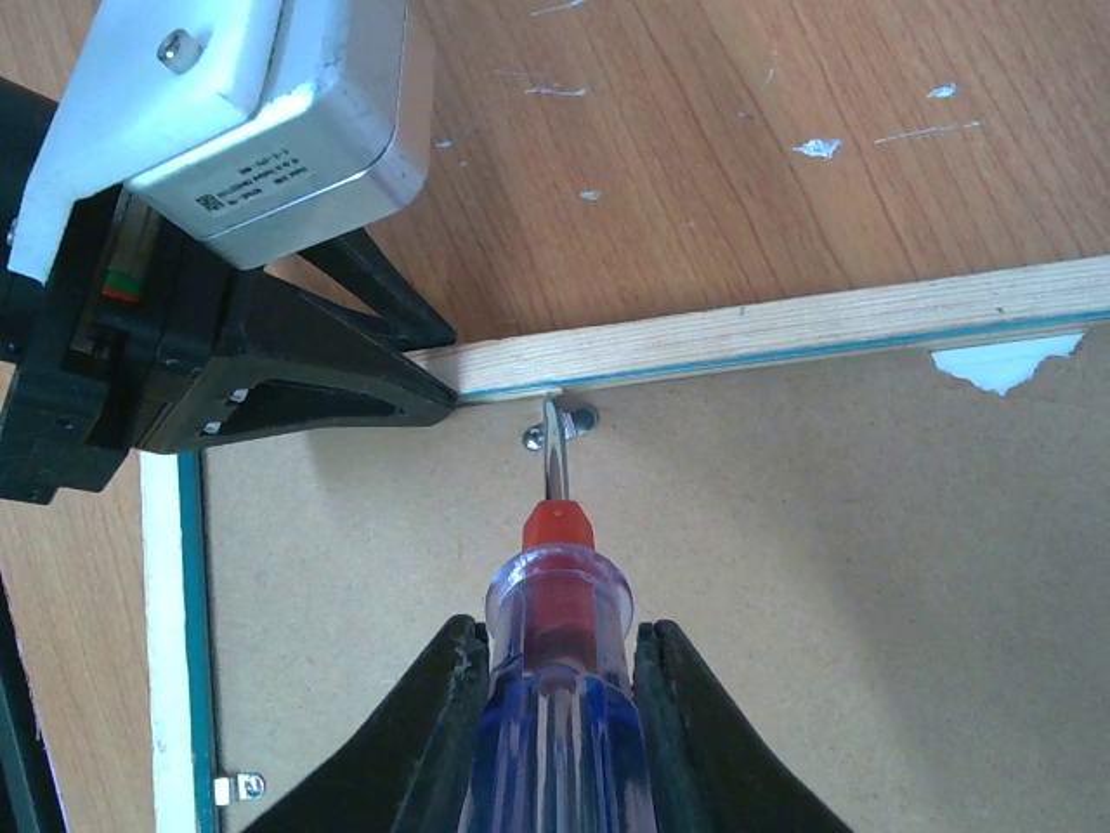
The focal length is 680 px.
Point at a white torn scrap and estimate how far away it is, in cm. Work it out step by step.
Position in the image: (998, 361)
Edges: (1005, 342), (1012, 388)
Apparent span = √((1012 − 1005)² + (388 − 342)²) = 47 px
Physical span ≈ 1.3 cm
Distance = focal length × physical span ÷ apparent span = 680 × 1.3 ÷ 47 = 18.8 cm
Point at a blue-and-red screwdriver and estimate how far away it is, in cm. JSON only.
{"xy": [559, 627], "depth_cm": 9.8}
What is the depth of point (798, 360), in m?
0.19
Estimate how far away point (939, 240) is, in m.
0.20
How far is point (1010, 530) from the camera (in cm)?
18.1
